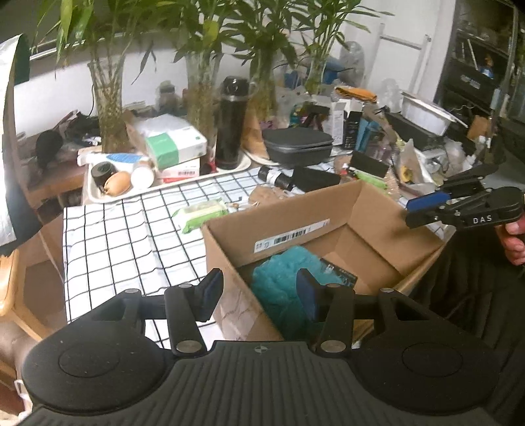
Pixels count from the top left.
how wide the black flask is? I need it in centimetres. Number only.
6.3
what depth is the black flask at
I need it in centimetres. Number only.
49.2
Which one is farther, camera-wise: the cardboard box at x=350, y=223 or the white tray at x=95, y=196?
white tray
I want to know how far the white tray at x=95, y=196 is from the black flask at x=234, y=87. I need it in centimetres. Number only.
39.9
